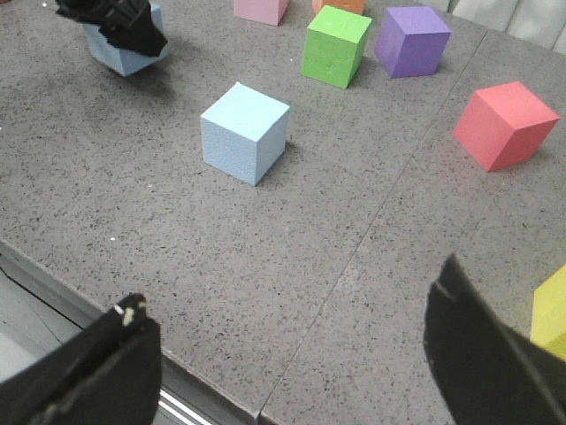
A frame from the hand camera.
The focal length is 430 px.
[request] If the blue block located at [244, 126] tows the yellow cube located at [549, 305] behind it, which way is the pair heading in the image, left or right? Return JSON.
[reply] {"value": "left"}
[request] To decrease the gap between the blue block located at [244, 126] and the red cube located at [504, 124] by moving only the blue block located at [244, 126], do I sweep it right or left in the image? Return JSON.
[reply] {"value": "right"}
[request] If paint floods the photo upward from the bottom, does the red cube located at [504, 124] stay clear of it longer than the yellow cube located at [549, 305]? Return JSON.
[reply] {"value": "yes"}
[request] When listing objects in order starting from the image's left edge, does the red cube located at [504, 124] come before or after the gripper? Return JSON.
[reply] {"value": "after"}
